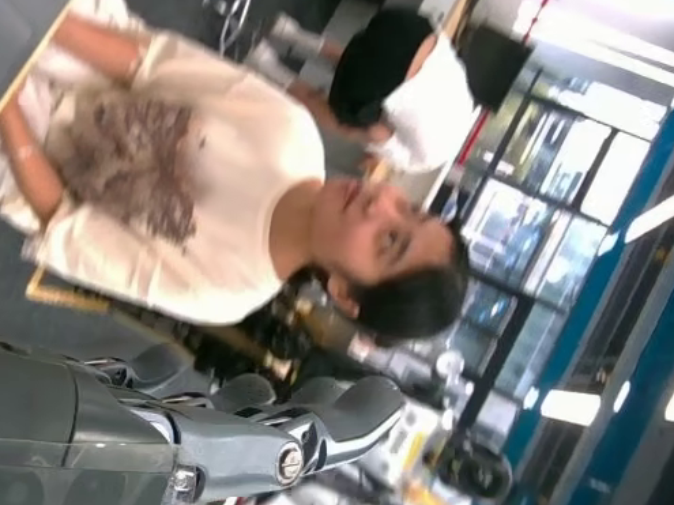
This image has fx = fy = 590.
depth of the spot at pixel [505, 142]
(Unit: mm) 6636 mm
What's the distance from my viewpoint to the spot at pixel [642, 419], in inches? 156.4 in
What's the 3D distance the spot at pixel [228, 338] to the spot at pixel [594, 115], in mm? 5631 mm
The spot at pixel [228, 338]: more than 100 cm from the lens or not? yes
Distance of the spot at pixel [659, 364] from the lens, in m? 4.023 m
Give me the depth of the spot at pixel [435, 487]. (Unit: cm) 199.8 cm
